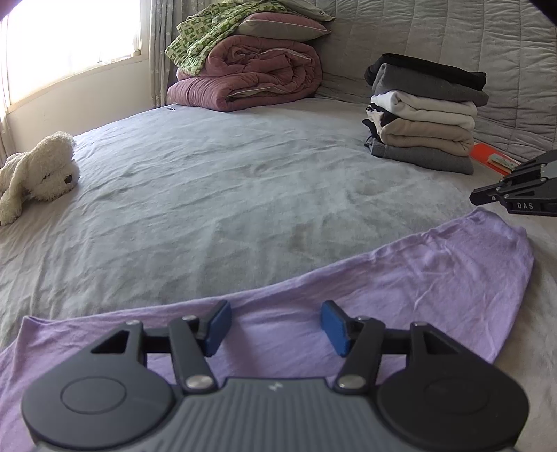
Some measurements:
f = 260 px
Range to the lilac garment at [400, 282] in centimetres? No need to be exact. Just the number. 17
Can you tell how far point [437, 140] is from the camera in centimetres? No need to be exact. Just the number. 36
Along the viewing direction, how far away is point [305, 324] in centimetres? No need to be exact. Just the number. 15
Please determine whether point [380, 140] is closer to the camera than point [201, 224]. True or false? false
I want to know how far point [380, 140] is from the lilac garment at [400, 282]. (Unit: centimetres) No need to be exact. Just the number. 32
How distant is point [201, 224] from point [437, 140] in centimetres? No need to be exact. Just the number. 40
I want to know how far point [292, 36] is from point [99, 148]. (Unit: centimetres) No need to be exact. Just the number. 84
